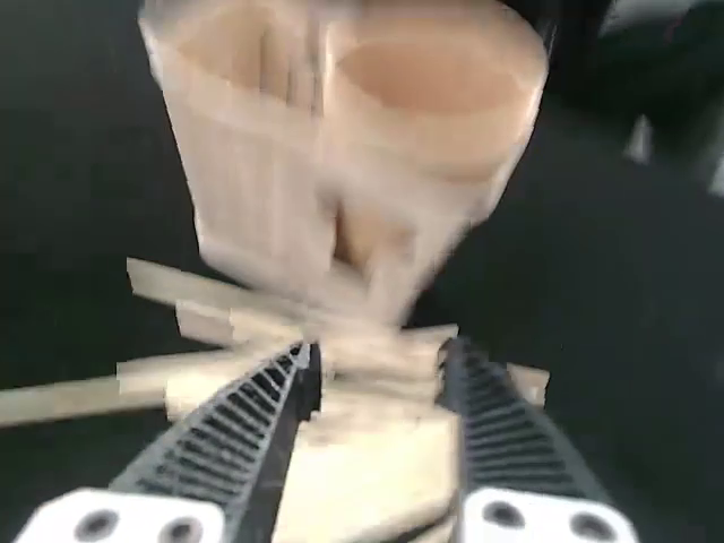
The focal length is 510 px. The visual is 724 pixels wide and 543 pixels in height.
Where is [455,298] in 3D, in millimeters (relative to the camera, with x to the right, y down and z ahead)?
(63, 20, 324)

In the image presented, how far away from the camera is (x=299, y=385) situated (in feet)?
0.404

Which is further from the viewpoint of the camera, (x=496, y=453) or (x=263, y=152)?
(x=263, y=152)

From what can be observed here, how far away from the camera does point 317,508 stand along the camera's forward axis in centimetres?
26.8

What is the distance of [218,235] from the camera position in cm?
30.6

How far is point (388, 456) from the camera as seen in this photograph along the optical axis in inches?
11.07

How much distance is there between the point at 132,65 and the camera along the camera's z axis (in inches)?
14.44

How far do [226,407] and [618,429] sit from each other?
27.4 centimetres

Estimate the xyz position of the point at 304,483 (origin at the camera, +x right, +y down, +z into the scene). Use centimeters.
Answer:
(-2.7, 11.5, 27.3)

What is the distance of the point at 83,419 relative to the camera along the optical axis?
0.895ft

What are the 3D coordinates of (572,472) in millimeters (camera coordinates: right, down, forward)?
(35, 34, 84)

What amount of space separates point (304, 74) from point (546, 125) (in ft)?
0.730

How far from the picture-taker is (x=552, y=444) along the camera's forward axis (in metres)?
0.090

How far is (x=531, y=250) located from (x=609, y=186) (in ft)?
0.298

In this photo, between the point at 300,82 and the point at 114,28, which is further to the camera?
the point at 114,28

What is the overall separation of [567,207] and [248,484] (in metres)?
0.336

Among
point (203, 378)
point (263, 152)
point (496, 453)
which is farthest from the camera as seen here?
point (203, 378)

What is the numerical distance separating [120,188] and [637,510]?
358 mm

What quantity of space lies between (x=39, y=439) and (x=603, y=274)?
1.147 ft

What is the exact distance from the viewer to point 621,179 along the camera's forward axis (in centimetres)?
38.5

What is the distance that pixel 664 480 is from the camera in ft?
0.957

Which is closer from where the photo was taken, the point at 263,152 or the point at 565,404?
the point at 263,152

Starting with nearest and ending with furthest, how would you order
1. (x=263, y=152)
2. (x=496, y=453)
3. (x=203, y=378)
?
(x=496, y=453) < (x=263, y=152) < (x=203, y=378)
